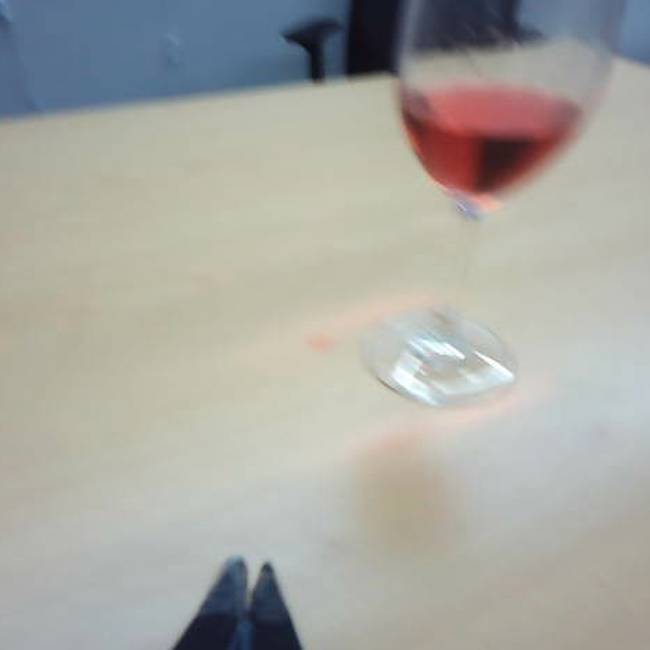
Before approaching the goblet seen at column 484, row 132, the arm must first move 6.4 centimetres right and 3.7 centimetres up.
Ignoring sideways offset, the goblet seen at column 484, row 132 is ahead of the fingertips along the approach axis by 15.0 centimetres.
